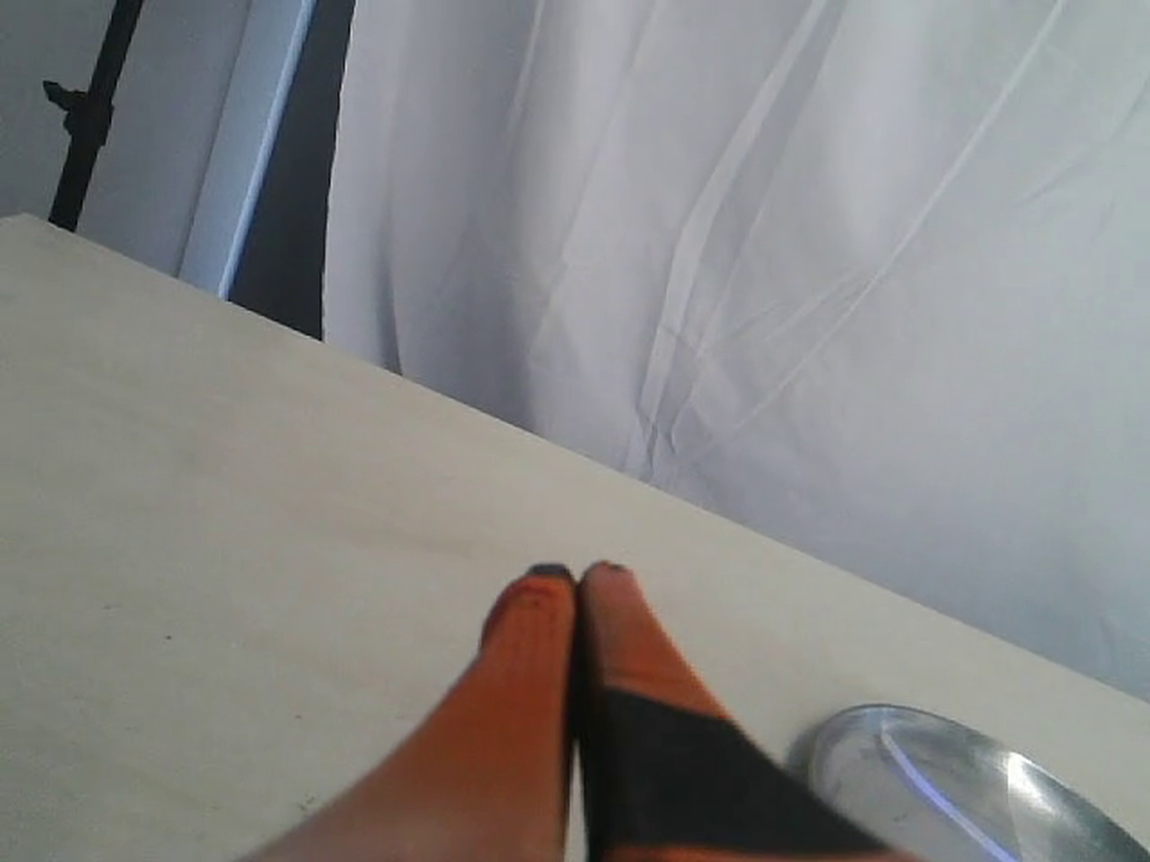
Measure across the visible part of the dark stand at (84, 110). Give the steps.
True span ~ 5.7 cm
Edge pixels: (51, 101), (110, 117)
Span in pixels = sqrt((110 - 51)**2 + (117 - 101)**2) = 61 px
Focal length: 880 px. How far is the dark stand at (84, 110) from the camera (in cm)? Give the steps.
Depth = focal length * true span / span in pixels = 880 * 5.7 / 61 = 82.2 cm
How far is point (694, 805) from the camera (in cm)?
6.5
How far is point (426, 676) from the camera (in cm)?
42.6
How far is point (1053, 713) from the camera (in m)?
0.68
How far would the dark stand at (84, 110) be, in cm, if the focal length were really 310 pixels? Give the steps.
Depth = focal length * true span / span in pixels = 310 * 5.7 / 61 = 29.0 cm
